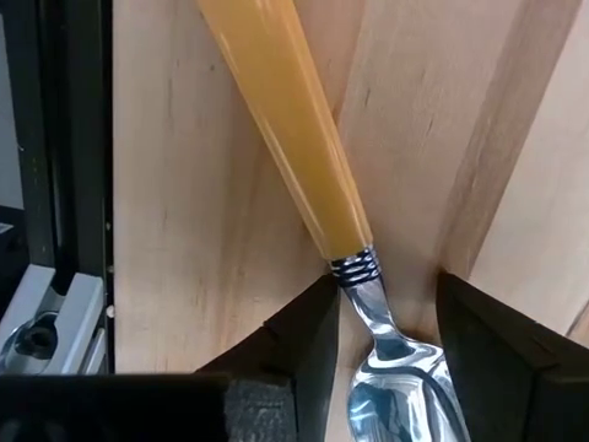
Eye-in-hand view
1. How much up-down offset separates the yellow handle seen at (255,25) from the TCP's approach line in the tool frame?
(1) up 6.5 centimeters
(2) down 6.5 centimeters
1
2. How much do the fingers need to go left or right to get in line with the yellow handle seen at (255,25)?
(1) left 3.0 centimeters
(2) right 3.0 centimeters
1
